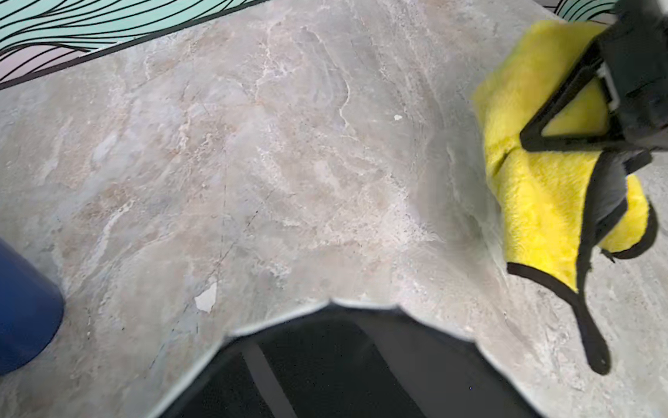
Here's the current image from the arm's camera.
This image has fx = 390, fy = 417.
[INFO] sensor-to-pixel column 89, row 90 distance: 41.9 centimeters
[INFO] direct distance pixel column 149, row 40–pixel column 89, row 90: 11.4 centimeters
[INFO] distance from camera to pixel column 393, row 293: 31.2 centimeters
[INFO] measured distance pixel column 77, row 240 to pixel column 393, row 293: 25.9 centimeters
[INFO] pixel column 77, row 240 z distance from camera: 32.9 centimeters
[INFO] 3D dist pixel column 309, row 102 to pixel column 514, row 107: 21.8 centimeters
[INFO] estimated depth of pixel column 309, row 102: 42.3 centimeters
